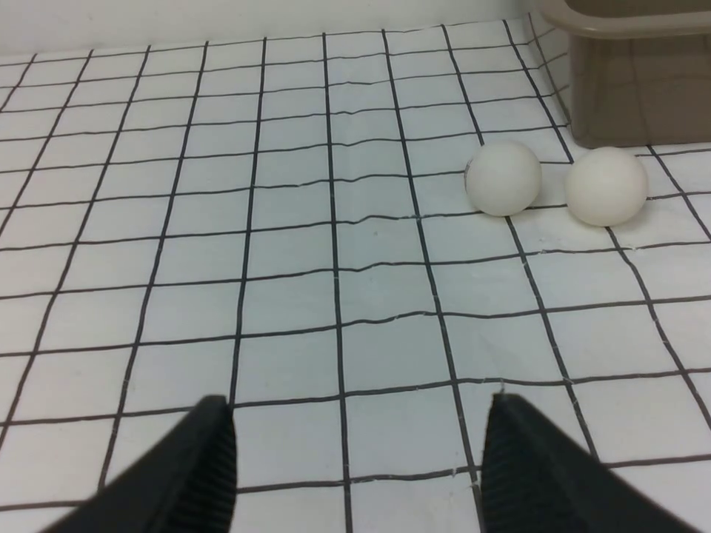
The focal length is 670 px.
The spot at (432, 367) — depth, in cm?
29.1 cm
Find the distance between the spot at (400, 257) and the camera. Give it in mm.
344 mm
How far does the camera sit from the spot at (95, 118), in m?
0.466 m
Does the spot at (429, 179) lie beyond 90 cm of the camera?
no
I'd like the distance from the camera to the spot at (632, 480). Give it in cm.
24.8 cm
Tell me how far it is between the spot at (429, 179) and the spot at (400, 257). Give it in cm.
7.0 cm
